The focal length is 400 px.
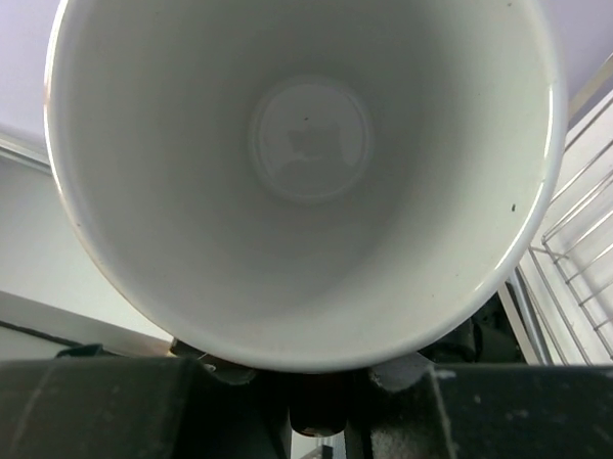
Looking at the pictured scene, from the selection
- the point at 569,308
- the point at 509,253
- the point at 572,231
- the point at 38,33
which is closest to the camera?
the point at 509,253

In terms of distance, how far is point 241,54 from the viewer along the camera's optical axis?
0.367 feet

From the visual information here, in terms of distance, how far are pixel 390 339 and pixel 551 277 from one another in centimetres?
47.4

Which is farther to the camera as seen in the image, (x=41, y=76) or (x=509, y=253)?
(x=41, y=76)

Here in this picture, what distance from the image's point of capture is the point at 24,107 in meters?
0.62

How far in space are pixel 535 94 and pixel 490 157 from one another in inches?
0.62

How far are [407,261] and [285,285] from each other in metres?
0.03

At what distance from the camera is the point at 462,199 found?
89mm

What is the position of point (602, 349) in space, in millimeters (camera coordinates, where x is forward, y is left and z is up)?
(371, -283, -115)

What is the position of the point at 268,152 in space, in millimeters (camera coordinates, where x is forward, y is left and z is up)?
(136, 13, 26)

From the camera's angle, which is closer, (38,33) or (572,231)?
(572,231)

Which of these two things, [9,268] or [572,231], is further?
[9,268]

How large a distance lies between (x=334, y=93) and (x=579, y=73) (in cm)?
52.4

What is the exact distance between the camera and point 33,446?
31 millimetres

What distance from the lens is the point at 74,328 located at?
7.109ft

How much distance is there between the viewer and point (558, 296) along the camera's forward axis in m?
0.44

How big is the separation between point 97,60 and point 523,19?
7.9 centimetres

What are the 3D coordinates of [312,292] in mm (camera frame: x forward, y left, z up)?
(93, -1, -15)

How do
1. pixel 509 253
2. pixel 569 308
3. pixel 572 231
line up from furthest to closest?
pixel 572 231
pixel 569 308
pixel 509 253

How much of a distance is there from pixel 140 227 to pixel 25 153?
0.73m

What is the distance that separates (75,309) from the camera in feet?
6.74

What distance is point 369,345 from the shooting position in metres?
0.07

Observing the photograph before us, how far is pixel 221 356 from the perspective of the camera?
74mm
